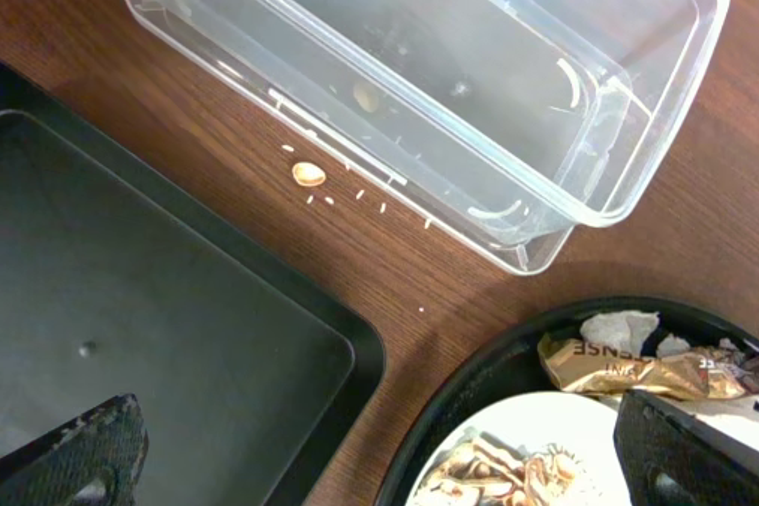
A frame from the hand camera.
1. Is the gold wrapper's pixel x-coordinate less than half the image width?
no
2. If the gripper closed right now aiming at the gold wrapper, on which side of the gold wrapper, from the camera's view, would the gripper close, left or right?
left
